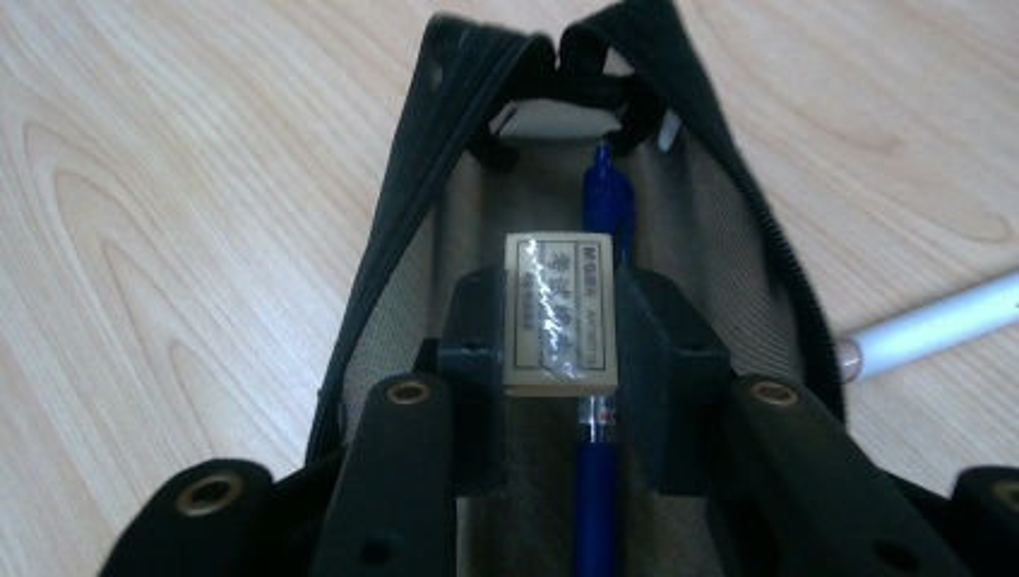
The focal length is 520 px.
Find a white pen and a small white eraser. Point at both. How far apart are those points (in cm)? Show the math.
White pen: at (928, 325), depth: about 14.6 cm
Small white eraser: at (558, 316), depth: about 10.8 cm
Gap in the image plane: about 10.8 cm
Depth gap = 14.6 - 10.8 = 3.8 cm
Total distance = sqrt(gap in the image plane^2 + depth gap^2) = sqrt(10.8^2 + 3.8^2) = 11.4 cm
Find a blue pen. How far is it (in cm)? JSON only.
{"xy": [602, 198], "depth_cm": 16.8}
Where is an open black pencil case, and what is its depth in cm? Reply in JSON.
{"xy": [397, 241], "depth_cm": 9.9}
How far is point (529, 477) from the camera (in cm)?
15.5
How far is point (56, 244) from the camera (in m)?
0.192
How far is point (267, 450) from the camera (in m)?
0.165
